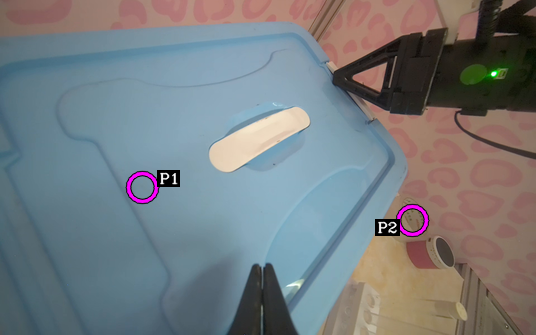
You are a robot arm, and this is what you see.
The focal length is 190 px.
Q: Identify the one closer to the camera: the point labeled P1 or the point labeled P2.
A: point labeled P1
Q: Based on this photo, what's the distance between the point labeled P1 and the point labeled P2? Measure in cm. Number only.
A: 52.9
